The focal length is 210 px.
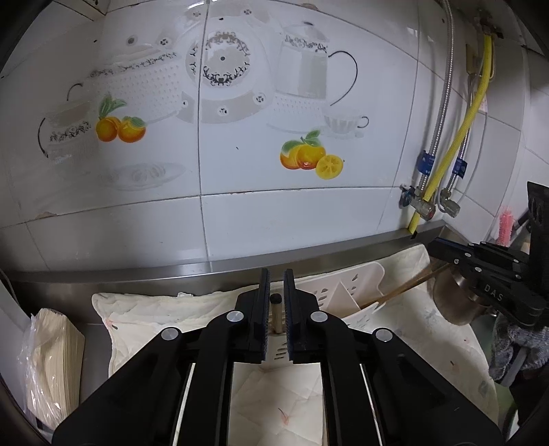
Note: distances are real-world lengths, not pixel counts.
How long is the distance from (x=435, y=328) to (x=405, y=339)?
96 millimetres

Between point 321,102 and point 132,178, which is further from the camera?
point 321,102

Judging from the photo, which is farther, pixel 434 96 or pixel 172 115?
pixel 434 96

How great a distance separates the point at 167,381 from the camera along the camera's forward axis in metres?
0.05

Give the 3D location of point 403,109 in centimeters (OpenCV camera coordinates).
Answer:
(20.9, -18.6, 26.7)

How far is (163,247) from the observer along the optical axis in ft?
0.88

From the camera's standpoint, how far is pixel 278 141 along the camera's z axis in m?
0.24

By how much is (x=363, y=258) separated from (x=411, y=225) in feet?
0.54

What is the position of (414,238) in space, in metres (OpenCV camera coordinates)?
(0.339, 0.041, 0.440)

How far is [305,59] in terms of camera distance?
193mm

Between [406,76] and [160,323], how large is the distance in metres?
0.56

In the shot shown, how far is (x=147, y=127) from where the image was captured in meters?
0.18

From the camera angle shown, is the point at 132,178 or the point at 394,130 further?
the point at 394,130

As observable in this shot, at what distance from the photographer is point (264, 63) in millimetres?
184

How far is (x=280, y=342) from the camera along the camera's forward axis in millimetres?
202

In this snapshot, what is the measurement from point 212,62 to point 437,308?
2.021 feet

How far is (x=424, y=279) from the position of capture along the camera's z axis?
0.22 m
